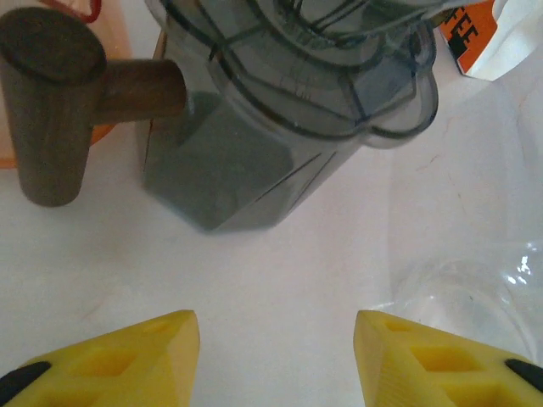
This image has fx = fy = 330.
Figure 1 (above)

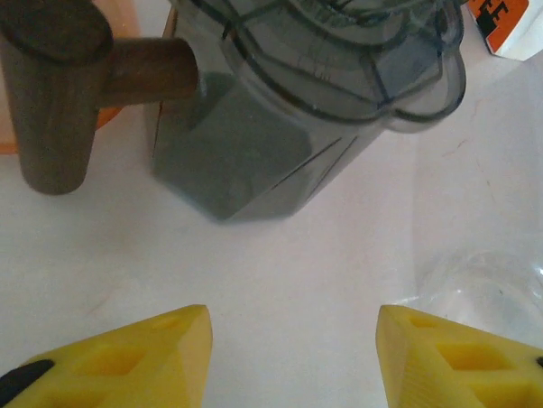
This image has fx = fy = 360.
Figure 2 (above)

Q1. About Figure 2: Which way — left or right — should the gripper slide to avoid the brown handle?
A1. right

